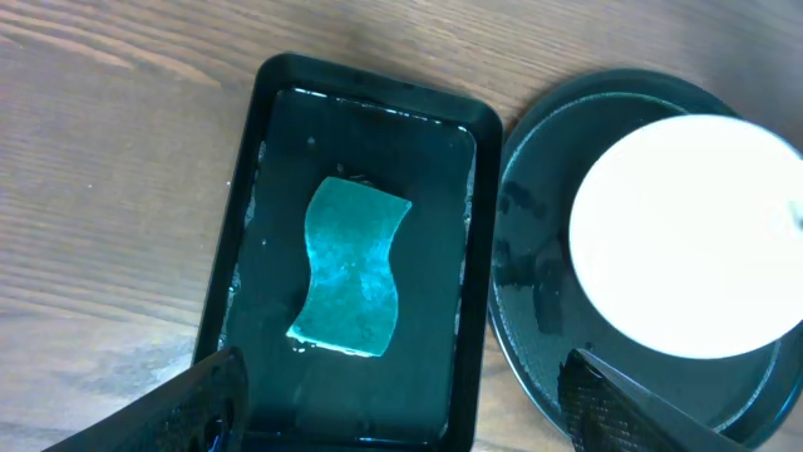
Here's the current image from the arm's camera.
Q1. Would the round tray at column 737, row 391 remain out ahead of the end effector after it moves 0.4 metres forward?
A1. nope

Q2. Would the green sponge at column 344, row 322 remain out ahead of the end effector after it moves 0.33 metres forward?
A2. nope

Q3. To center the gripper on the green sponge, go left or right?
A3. left

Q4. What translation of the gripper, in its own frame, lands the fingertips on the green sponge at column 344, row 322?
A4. 0.040 metres to the left, 0.108 metres down, 0.150 metres forward

